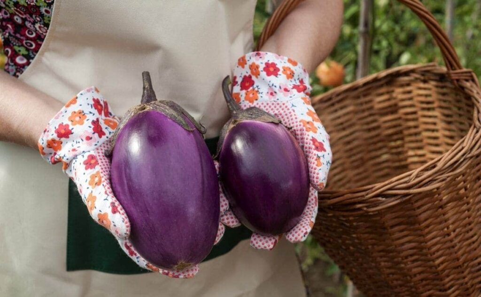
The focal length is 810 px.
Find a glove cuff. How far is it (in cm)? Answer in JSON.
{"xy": [77, 127], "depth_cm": 90.8}
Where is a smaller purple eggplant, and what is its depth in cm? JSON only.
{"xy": [261, 170], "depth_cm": 90.6}
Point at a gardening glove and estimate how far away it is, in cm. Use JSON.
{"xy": [294, 114], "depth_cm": 98.6}
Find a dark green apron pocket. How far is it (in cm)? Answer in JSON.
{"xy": [107, 248], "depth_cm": 101.4}
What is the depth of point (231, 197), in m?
0.936
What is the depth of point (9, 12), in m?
0.962
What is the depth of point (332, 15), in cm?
115.5
